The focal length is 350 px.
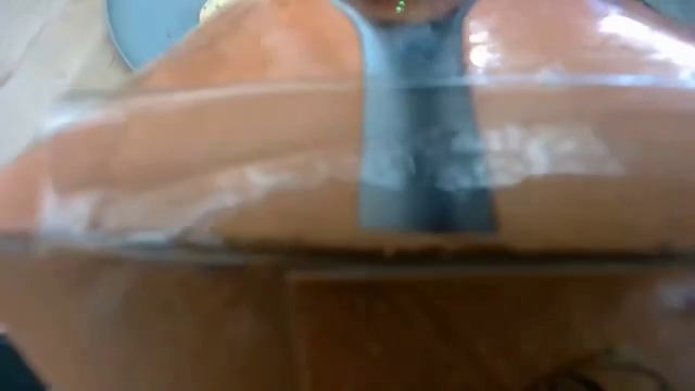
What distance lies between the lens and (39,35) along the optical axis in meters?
0.349

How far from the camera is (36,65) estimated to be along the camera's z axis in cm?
34.1

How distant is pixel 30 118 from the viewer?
327 mm

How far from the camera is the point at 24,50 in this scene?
1.117ft

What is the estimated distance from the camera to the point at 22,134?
32.1 cm

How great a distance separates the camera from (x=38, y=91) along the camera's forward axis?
1.100 ft

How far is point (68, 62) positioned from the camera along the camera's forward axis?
352 mm

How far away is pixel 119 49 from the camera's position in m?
0.368

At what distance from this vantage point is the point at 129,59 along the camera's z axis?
1.209 feet
